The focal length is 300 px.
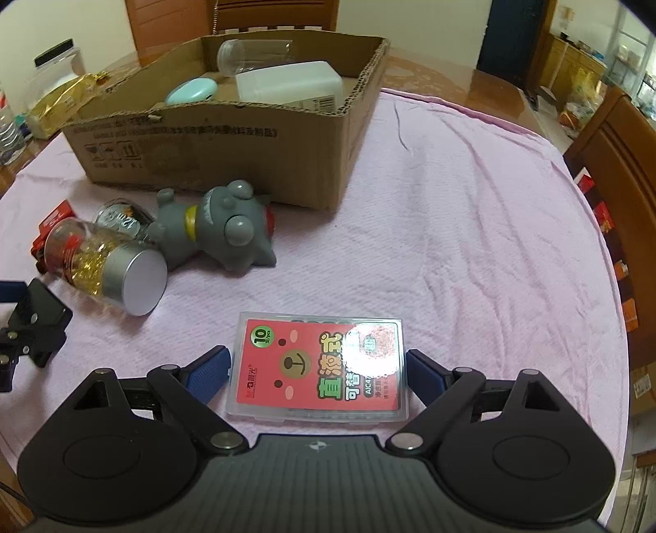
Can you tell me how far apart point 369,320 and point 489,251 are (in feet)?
0.364

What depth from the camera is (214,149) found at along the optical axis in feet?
0.555

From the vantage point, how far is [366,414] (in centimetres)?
11.9

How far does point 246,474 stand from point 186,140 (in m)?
0.186

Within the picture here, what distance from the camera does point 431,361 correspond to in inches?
4.47

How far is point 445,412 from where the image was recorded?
6.6 centimetres

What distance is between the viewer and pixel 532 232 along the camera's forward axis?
0.194 meters

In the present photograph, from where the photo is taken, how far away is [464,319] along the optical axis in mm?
160

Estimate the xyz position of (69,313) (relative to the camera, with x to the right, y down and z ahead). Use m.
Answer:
(-0.169, 0.022, 0.156)

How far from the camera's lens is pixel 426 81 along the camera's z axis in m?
0.349

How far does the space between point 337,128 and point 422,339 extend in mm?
119

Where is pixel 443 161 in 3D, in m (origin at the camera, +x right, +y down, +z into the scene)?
(0.110, -0.105, 0.235)

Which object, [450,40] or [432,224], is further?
[450,40]

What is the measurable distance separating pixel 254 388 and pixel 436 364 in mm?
76

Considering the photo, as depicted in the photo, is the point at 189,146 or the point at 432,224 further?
the point at 432,224

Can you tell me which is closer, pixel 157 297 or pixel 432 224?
pixel 157 297

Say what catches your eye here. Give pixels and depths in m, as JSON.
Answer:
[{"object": "grey rubber pig", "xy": [221, 225], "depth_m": 0.153}, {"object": "red card case", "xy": [320, 369], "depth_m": 0.128}]

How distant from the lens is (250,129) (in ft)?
0.497
